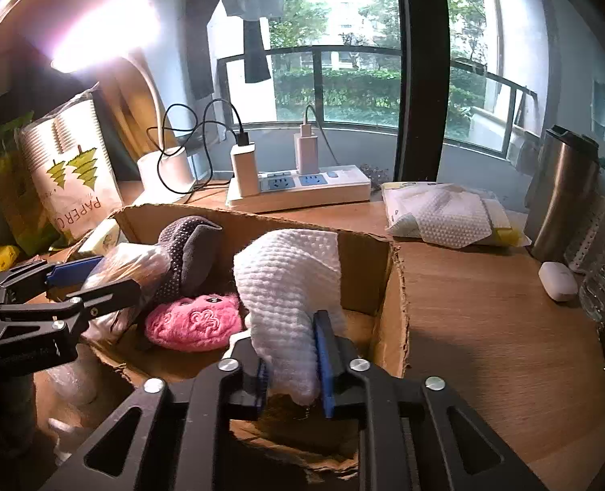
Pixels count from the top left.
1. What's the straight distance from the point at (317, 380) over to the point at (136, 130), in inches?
19.2 in
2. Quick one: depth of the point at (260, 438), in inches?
4.5 in
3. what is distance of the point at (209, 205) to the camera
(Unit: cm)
33.7 cm
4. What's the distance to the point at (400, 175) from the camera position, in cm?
40.6 cm
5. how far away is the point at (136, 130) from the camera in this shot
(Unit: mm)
348 mm
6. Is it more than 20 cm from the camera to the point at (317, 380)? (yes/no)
no
